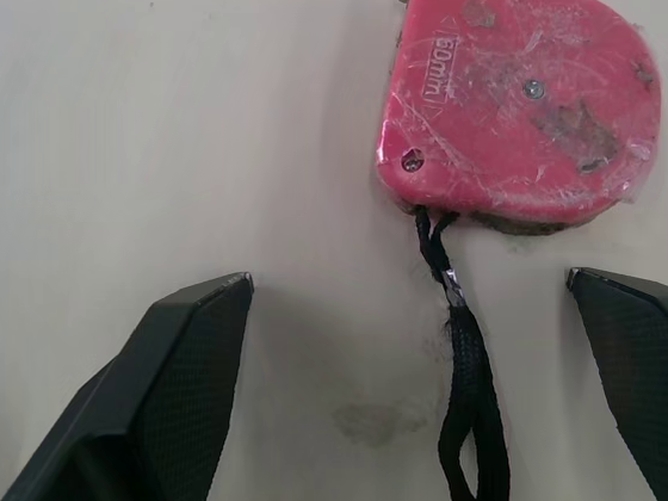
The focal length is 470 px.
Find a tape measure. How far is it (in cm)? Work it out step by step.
Location: (519, 111)
Edges: (391, 78), (659, 126)
Apparent size = sqrt((659 - 391)^2 + (126 - 78)^2) = 272 px
True size: about 5.8 cm
Depth = focal length * true size / apparent size = 470 * 5.8 / 272 = 10.0 cm
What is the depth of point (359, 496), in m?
0.094
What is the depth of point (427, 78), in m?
0.098
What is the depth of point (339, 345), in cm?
10.3
